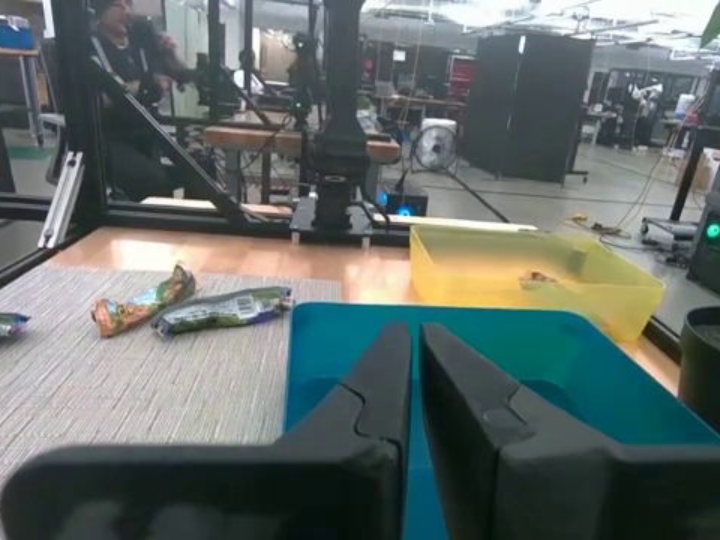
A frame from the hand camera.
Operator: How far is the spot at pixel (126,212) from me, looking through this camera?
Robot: Roughly 753 millimetres.
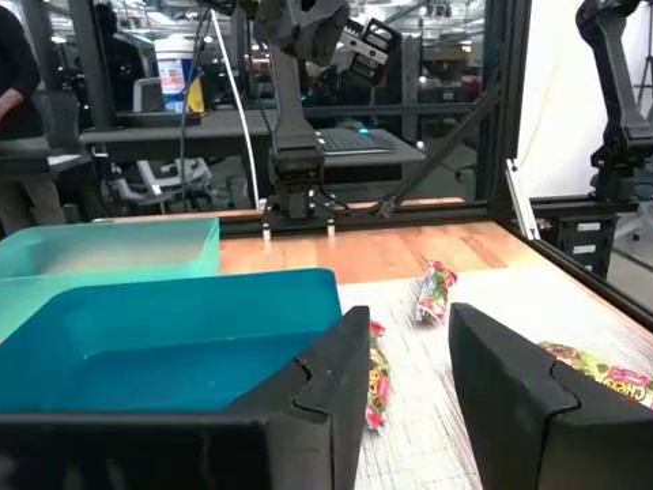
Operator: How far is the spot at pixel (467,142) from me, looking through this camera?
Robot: Roughly 850 millimetres.
